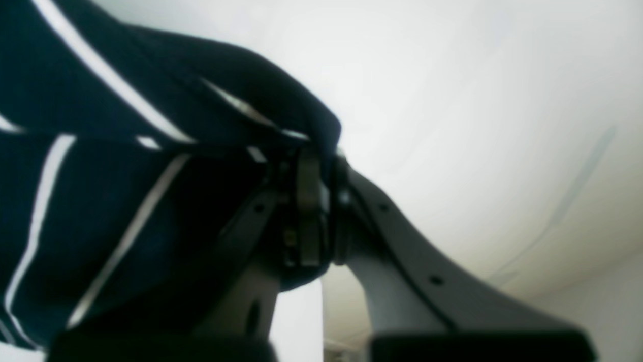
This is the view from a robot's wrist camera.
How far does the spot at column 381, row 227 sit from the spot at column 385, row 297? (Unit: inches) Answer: ~0.7 in
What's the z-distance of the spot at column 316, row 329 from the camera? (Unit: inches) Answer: ~25.6 in
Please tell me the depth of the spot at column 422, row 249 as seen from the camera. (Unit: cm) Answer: ~6.8 cm
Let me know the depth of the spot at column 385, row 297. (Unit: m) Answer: ~0.074 m
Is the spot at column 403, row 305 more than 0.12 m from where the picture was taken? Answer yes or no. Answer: No
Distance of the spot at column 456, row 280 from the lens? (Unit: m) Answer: ~0.059 m
